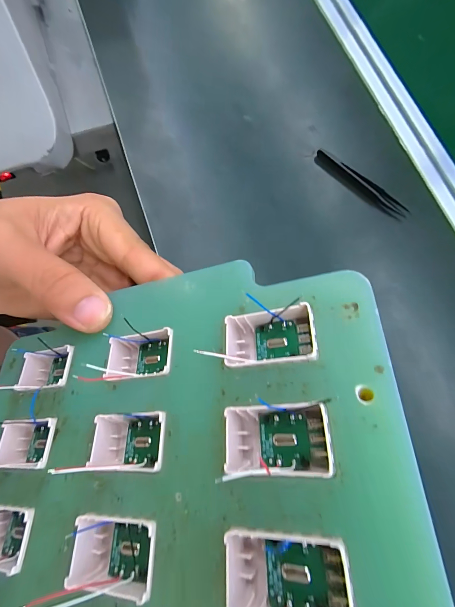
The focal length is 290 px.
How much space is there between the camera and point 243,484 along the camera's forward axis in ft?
0.279

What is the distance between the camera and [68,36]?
1.569 ft

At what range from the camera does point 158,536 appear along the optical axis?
89 mm

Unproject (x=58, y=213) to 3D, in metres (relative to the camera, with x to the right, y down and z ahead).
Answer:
(-0.086, -0.045, 0.149)

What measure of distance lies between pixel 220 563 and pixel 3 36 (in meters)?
0.480

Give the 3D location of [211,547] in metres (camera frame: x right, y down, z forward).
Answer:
(-0.005, 0.068, 0.082)

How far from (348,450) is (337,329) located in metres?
0.034

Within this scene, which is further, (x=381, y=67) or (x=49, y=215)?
(x=381, y=67)

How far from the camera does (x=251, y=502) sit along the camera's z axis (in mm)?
83

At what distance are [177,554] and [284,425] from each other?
0.047 m

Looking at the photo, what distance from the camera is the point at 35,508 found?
110 mm

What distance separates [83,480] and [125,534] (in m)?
0.024

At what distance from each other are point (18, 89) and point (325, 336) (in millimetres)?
431

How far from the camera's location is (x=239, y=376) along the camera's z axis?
9.9 cm

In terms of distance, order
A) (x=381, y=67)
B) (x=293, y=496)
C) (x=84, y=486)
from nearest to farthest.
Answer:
(x=293, y=496), (x=84, y=486), (x=381, y=67)

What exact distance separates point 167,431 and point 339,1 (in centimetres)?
54.4

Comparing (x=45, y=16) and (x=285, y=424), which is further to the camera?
(x=45, y=16)

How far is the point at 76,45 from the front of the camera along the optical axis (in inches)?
18.36

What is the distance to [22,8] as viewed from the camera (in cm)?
44.0

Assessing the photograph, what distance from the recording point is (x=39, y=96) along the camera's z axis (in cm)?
33.0

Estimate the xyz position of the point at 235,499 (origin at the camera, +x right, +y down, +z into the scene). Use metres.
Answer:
(0.002, 0.056, 0.084)

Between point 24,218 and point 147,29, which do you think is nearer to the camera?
point 24,218

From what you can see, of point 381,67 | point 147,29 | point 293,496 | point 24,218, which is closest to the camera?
point 293,496
